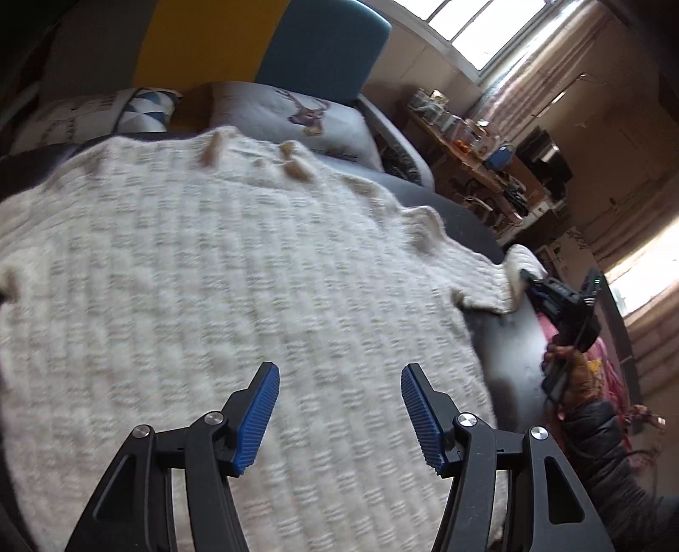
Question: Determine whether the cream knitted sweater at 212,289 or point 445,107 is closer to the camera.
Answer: the cream knitted sweater at 212,289

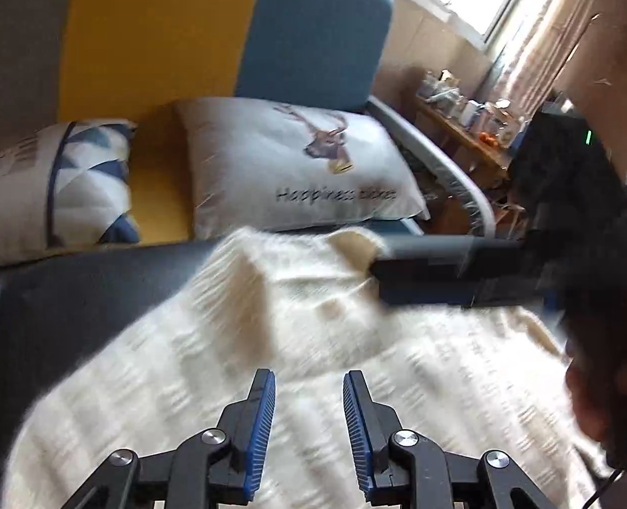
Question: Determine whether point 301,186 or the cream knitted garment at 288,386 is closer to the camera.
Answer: the cream knitted garment at 288,386

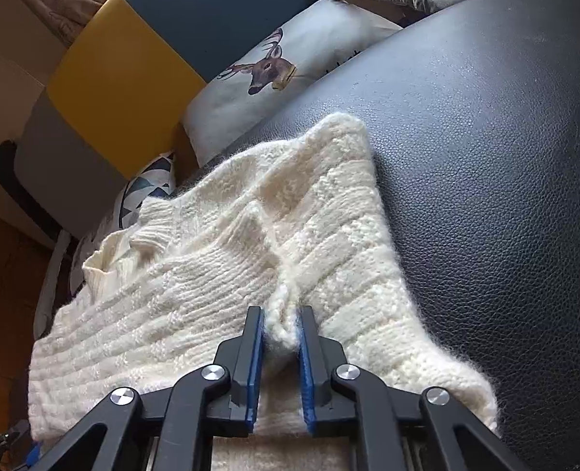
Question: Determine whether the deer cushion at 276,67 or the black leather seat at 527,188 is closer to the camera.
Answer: the black leather seat

